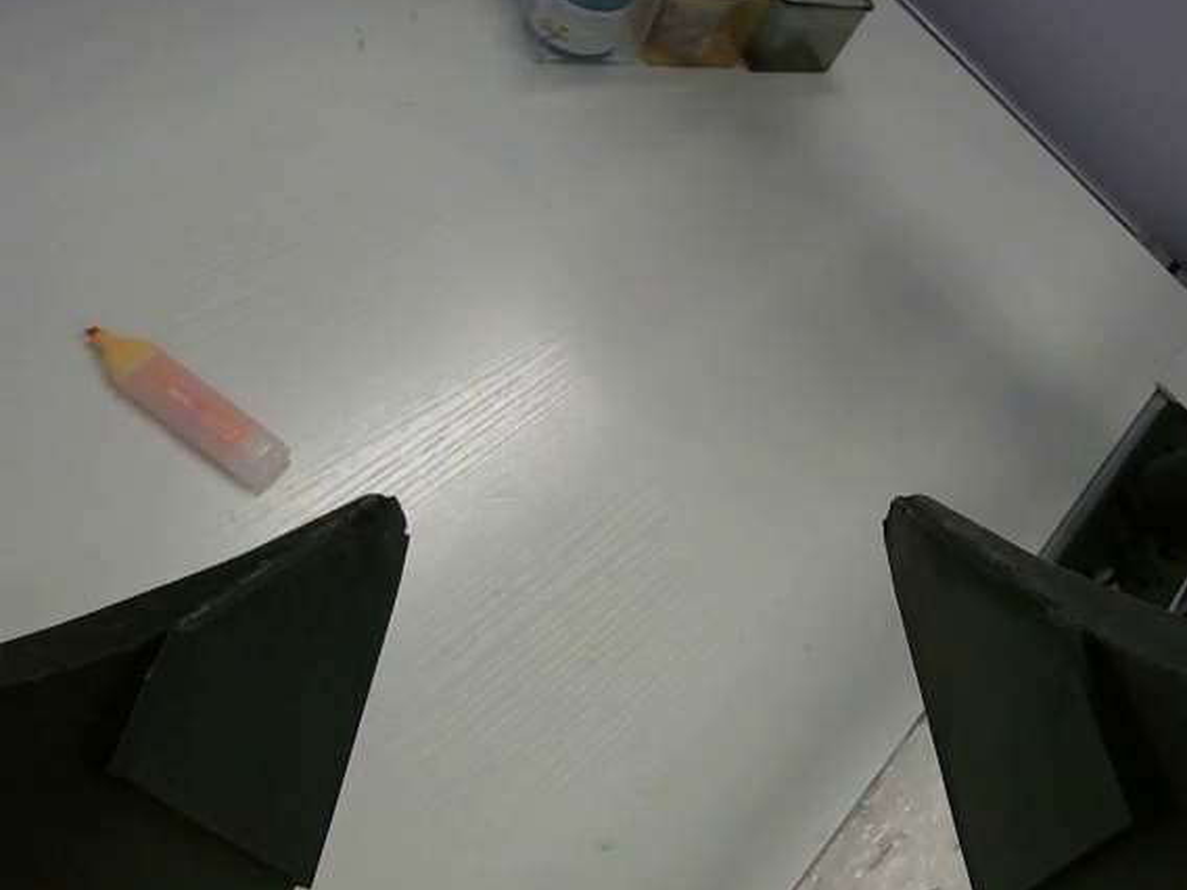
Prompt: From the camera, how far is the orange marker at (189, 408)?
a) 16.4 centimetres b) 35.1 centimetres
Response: b) 35.1 centimetres

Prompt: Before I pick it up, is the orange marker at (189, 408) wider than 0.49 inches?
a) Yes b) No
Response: a) Yes

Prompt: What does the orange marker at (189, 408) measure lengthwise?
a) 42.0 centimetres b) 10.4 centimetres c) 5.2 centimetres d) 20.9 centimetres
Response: b) 10.4 centimetres

